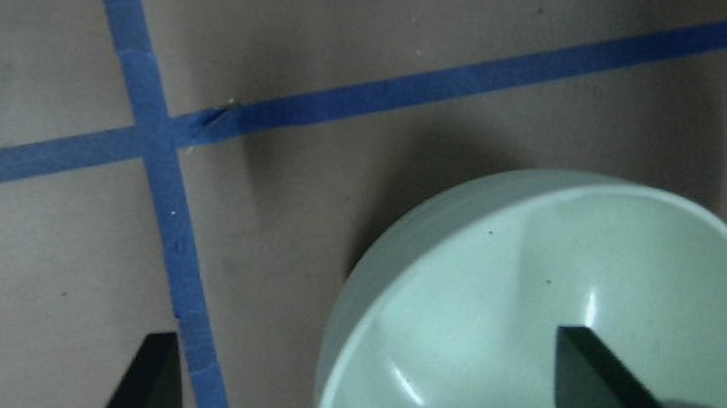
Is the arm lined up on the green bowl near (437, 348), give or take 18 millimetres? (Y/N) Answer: N
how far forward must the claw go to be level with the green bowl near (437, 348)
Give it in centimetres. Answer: approx. 5.6 centimetres
